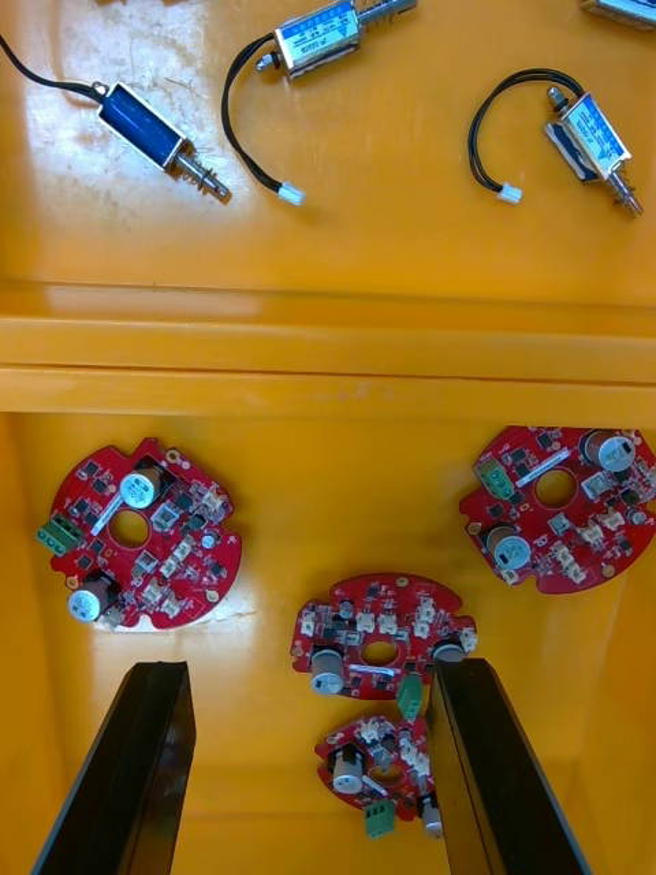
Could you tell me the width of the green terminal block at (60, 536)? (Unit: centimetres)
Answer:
1.6 cm
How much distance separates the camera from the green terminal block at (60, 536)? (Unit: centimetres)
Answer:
24.1 cm
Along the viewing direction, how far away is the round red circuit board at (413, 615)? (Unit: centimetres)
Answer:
26.2 cm
